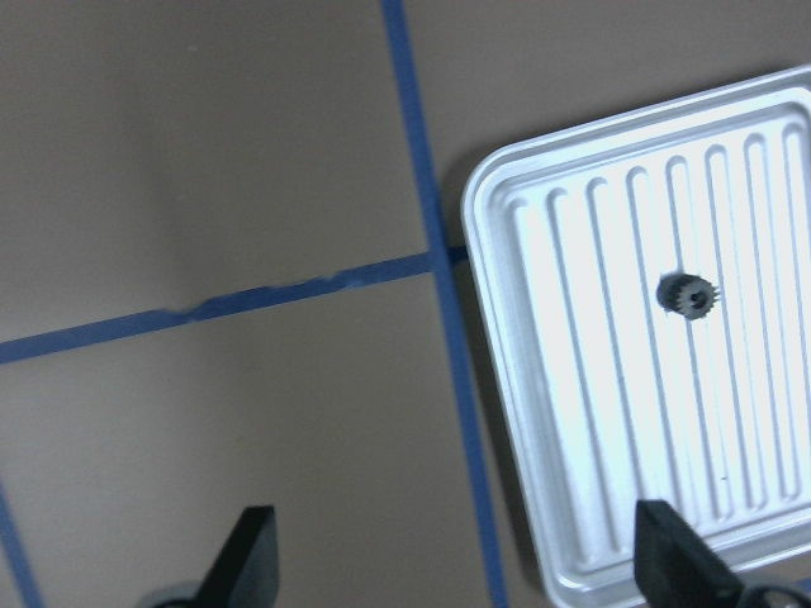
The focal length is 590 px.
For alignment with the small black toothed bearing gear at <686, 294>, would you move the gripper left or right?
Hmm, right.
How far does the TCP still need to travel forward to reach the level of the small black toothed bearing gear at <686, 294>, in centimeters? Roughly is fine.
Looks like 14 centimeters.
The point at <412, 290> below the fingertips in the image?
No.
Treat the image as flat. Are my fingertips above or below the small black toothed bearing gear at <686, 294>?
The fingertips appear below the small black toothed bearing gear at <686, 294> in the image.
